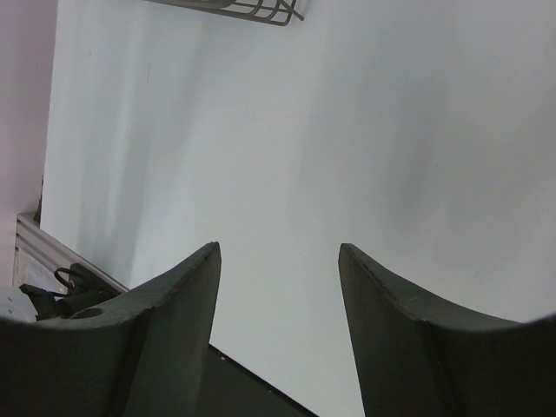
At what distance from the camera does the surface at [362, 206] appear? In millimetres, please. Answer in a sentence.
The distance from the camera to the surface at [362, 206] is 317 mm.

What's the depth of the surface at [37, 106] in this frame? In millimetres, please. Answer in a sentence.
The surface at [37, 106] sits 629 mm from the camera.

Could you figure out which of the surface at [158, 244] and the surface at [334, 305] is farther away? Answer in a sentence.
Measured from the camera, the farther of the surface at [158, 244] and the surface at [334, 305] is the surface at [158, 244].

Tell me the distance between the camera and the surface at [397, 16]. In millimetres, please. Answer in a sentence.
Seen from the camera, the surface at [397, 16] lies at a depth of 288 mm.

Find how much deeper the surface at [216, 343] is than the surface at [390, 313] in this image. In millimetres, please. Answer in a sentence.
The depth gap between the surface at [390, 313] and the farther surface at [216, 343] is 348 mm.

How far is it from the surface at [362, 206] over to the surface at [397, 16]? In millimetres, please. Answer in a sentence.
The distance separating the surface at [362, 206] and the surface at [397, 16] is roughly 166 mm.

